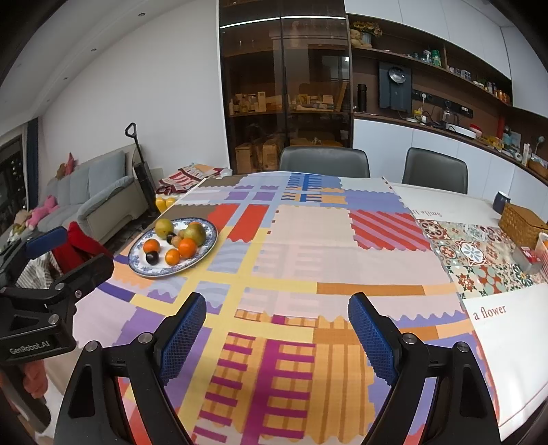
Distance between the blue-and-white plate at [209, 240] and the spot at [152, 329] please
Round it.

9 in

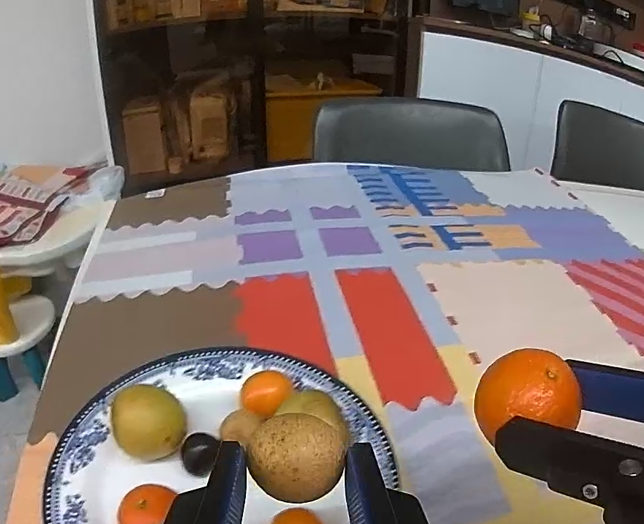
Distance between the brown speckled pear at [298, 457] and the blue-and-white plate at [81, 467] please
Round it.

8 in

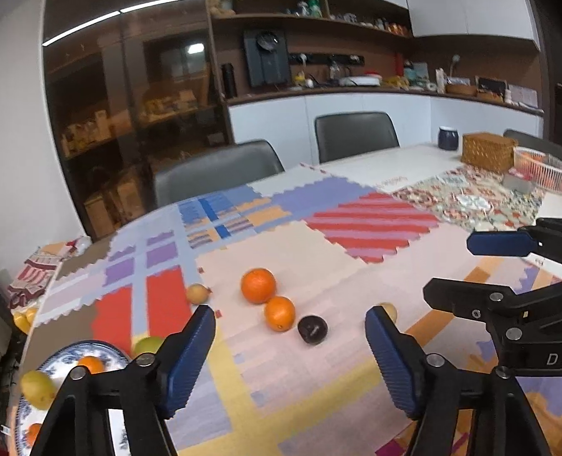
Distance between the spot at [113, 211] and the small tan fruit at [197, 292] please
Round it.

45 in

